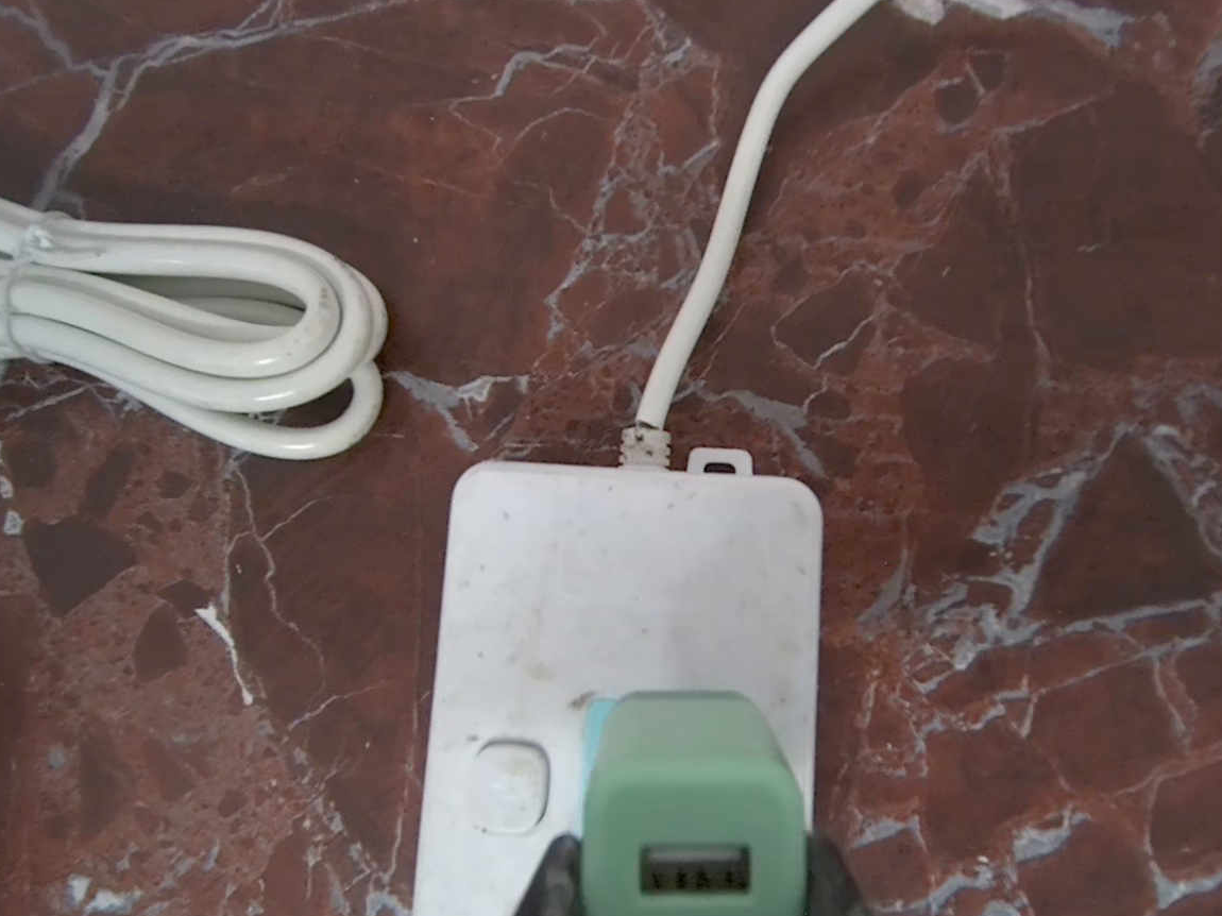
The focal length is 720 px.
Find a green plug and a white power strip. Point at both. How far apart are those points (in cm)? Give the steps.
Green plug: at (692, 812), depth ≈ 8.2 cm
White power strip: at (621, 581), depth ≈ 14.7 cm
Difference in the image plane ≈ 2.0 cm
Depth difference = 14.7 - 8.2 = 6.5 cm
Total distance = sqrt(difference in the image plane^2 + depth difference^2) = sqrt(2.0^2 + 6.5^2) = 6.8 cm
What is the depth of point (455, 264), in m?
0.192
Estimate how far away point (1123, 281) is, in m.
0.179
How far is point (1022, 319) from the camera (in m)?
0.179
